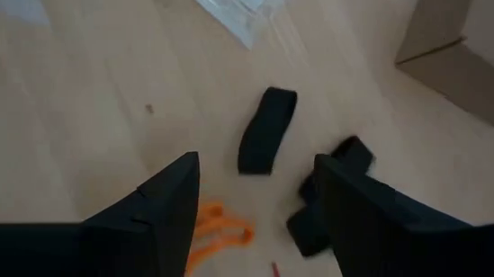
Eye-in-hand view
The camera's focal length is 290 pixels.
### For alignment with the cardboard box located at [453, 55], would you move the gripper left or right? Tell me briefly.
Hmm, right.

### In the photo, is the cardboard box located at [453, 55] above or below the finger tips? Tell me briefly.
The cardboard box located at [453, 55] appears above the finger tips in the photo.

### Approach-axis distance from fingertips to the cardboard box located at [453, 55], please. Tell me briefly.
Approx. 91 millimeters.

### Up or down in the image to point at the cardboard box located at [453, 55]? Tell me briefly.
Up, toward the cardboard box located at [453, 55].

